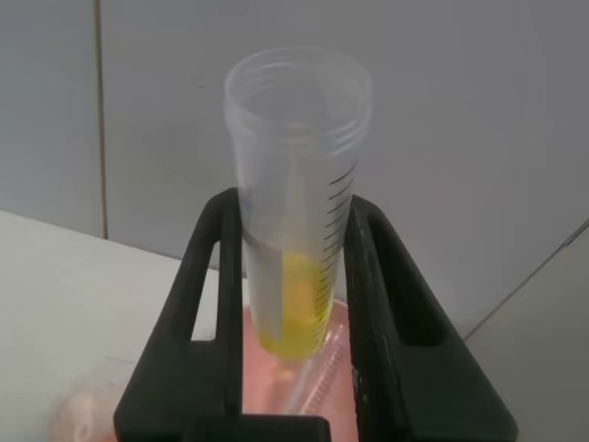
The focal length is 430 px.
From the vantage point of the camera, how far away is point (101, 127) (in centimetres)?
33.9

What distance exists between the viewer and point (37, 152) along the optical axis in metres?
0.360

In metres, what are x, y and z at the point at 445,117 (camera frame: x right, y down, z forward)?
(0.105, -0.073, 0.313)

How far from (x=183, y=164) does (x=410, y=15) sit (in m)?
0.201

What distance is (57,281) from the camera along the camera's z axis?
0.373 m

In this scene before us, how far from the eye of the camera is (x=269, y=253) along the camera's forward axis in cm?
12.0

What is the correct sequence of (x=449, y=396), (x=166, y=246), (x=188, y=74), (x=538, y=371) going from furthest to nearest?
(x=538, y=371), (x=166, y=246), (x=188, y=74), (x=449, y=396)

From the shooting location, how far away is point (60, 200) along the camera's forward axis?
39.4cm

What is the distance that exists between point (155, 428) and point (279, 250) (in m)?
0.062

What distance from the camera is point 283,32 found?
0.282 meters

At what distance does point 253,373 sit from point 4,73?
12.02 inches

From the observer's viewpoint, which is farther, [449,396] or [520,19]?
[520,19]

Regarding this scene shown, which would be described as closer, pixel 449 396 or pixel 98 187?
pixel 449 396

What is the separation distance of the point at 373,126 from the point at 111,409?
28.7 cm

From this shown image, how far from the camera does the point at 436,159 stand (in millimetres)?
335

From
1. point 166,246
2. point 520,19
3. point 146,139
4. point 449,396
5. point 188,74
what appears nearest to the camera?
point 449,396

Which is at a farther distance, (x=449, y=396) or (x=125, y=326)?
(x=125, y=326)

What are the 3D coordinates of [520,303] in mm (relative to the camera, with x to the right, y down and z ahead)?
(217, 80, 431)

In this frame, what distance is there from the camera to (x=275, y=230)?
0.114 metres

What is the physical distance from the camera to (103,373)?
327 millimetres

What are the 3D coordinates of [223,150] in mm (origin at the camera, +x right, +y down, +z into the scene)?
(-58, -57, 344)

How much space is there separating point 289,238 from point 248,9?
21.3cm

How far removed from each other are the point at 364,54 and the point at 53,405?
0.332 meters
